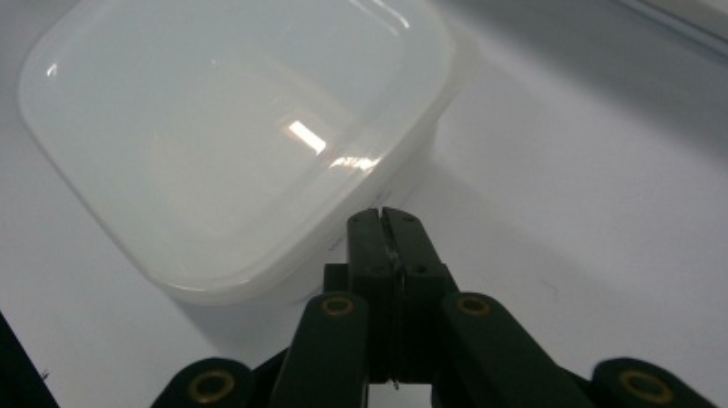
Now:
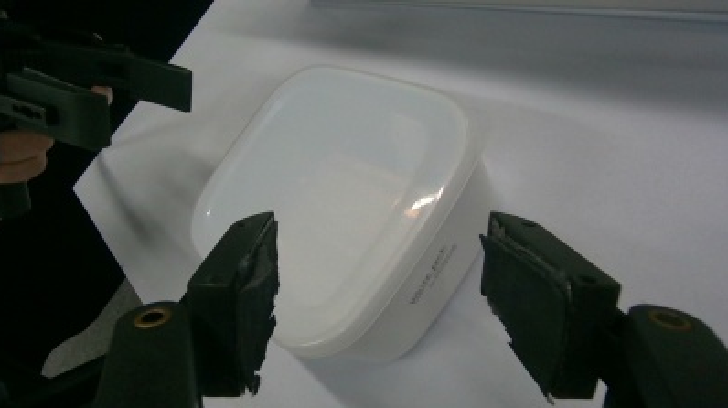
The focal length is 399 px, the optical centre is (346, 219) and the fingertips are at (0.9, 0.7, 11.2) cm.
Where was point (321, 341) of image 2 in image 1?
[211, 288]
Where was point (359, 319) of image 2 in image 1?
[268, 266]
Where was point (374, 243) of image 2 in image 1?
[302, 179]
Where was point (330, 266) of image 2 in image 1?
[237, 191]
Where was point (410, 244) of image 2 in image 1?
[346, 196]
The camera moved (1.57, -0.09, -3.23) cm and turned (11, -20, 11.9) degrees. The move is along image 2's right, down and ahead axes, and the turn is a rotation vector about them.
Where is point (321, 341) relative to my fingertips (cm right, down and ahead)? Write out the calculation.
Match in image 1: (211, 288)
Lens distortion: small
Without the rotation = (211, 288) rotated by (-11, 20, -11.9) degrees = (376, 378)
Parallax in x = 376 - 321 = 55 px
Pixels from centre = 376 - 346 = 30 px
Depth = (focal length * move right - pixels from centre * move ahead) / parallax = (399 * 1.57 - 30 * (-3.23)) / 55 = (626.43 - (-96.9)) / 55 = 723.33 / 55 = 13.2 cm
Right of the camera = (x - centre x) * depth / focal length = (321 - 346) * 13.2 / 399 = -0.8 cm
Down from the camera = (y - centre y) * depth / focal length = (341 - 219) * 13.2 / 399 = 4.0 cm
Offset = (right, down, depth) - fingertips = (-0.8, 4.0, 13.2) - (0.9, 0.7, 11.2) = (-1.7, 3.3, 2.0) cm
Is that point where the fingertips would close? no
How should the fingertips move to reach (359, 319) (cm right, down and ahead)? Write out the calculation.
Match in image 1: (268, 266)
Lens distortion: small
Without the rotation = (268, 266) rotated by (-11, 20, -11.9) degrees = (428, 348)
Parallax in x = 428 - 359 = 69 px
Pixels from centre = 428 - 346 = 82 px
Depth = (focal length * move right - pixels from centre * move ahead) / parallax = (399 * 1.57 - 82 * (-3.23)) / 69 = (626.43 - (-264.86)) / 69 = 891.29 / 69 = 12.9 cm
Right of the camera = (x - centre x) * depth / focal length = (359 - 346) * 12.9 / 399 = 0.4 cm
Down from the camera = (y - centre y) * depth / focal length = (319 - 219) * 12.9 / 399 = 3.2 cm
Offset = (right, down, depth) - fingertips = (0.4, 3.2, 12.9) - (0.9, 0.7, 11.2) = (-0.5, 2.5, 1.7) cm
Is that point where the fingertips would close? no
